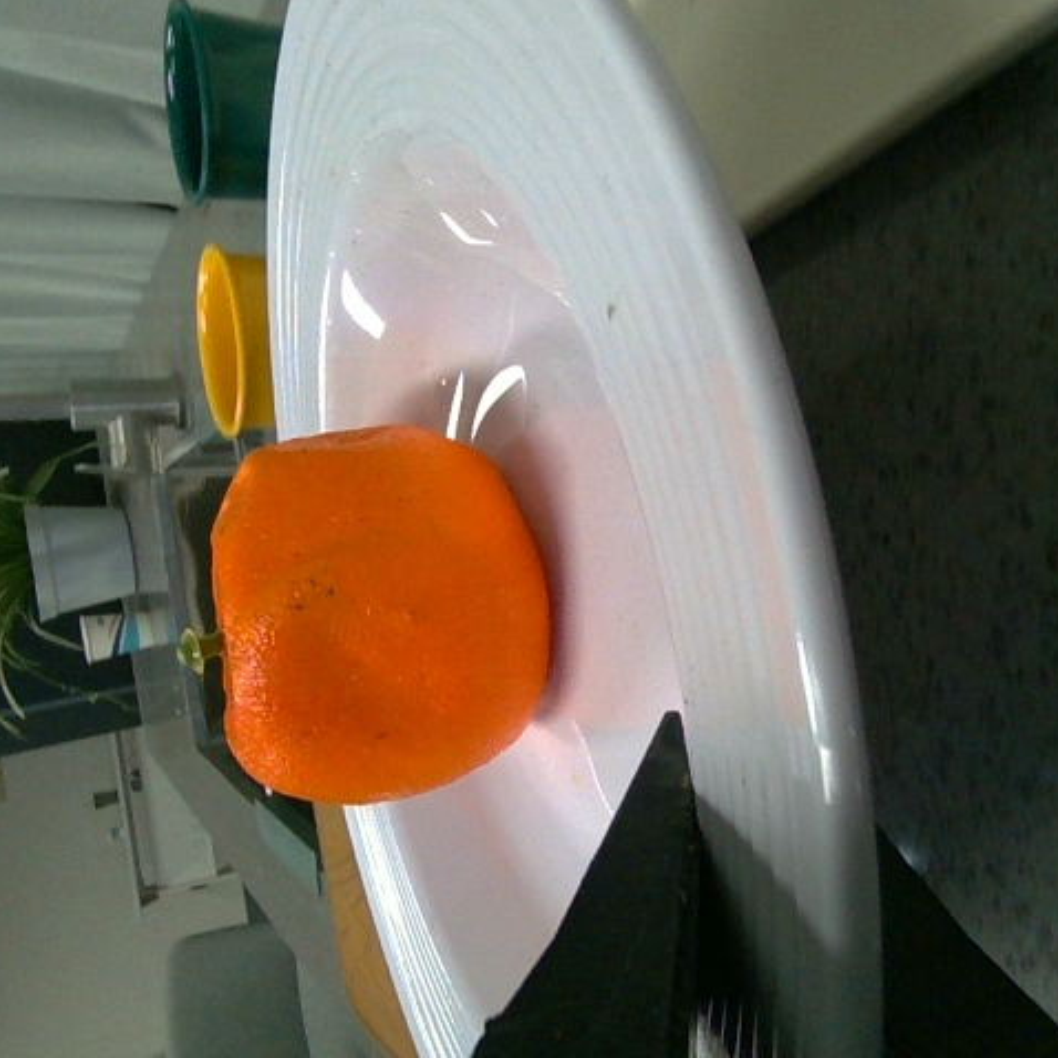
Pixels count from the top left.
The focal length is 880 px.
**How wide does the hand have to open to take the orange (centimetres)?**
5.8 cm

